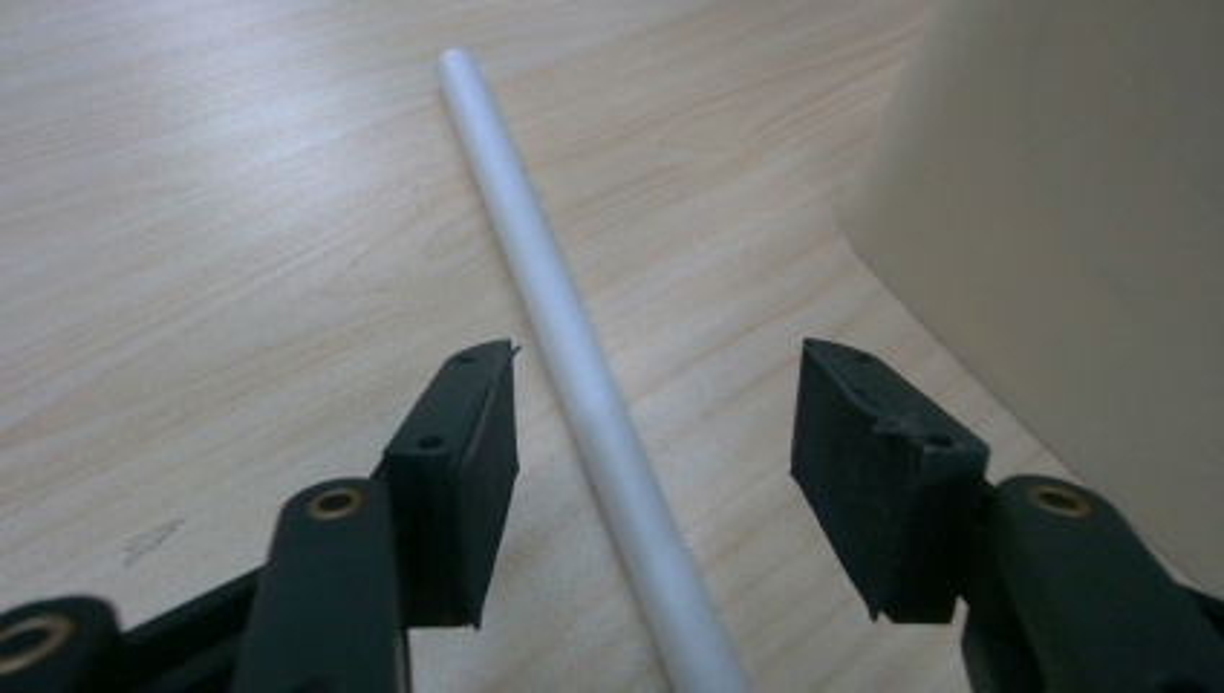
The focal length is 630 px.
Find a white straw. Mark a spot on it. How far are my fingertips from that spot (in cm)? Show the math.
Where the fingertips would meet: at (665, 388), depth ≈ 11.4 cm
White straw: at (691, 639), depth ≈ 11.8 cm
Ahead = object depth - fingertip depth = 11.8 - 11.4 = 0.4 cm
Right of the fingertips ≈ 0.5 cm
Down from the fingertips ≈ 4.8 cm
Total distance = √(ahead² + right² + down²) = √(0.4² + 0.5² + 4.8²) = 4.8 cm
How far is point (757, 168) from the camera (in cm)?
18.1
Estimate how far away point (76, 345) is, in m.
0.14
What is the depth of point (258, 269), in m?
0.15
